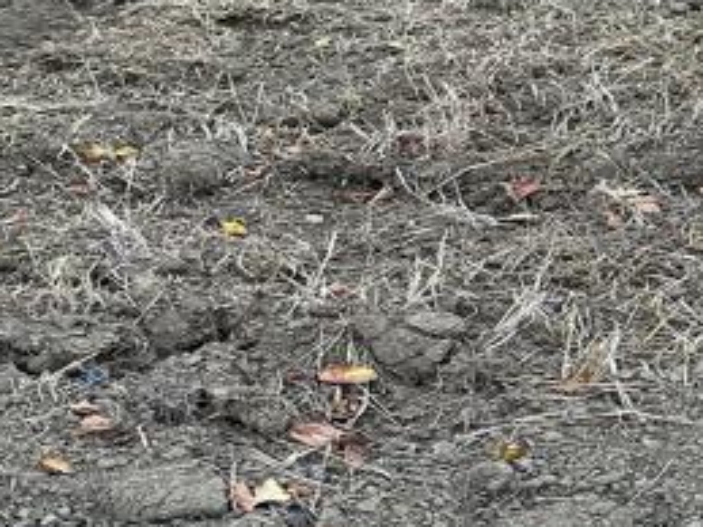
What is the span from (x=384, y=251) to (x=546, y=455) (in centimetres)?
98

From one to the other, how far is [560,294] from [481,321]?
23cm

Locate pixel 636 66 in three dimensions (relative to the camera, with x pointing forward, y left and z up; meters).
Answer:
(4.62, -1.06, 0.73)

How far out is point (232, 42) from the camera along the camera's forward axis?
511 centimetres

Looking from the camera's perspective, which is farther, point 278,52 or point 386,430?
point 278,52

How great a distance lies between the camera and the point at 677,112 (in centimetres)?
428

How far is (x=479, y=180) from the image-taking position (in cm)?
386

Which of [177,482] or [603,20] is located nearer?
[177,482]

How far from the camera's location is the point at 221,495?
2.48m

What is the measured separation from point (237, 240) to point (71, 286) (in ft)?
1.56

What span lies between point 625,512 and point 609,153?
1800mm

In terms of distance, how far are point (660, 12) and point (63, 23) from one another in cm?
256

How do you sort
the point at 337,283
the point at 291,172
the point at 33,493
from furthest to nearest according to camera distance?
1. the point at 291,172
2. the point at 337,283
3. the point at 33,493

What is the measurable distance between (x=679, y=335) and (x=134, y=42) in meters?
2.88

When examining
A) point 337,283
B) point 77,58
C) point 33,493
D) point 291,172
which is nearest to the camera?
point 33,493

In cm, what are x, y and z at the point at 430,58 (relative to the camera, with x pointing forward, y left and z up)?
(479, -30, 78)

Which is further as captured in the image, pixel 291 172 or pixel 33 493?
pixel 291 172

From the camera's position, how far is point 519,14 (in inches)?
213

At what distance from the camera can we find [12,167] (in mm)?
3983

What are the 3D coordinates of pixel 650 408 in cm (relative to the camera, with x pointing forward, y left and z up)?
(274, -65, -32)

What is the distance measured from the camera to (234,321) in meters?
3.08

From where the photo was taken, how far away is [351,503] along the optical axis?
8.08 feet

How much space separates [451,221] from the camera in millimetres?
3619
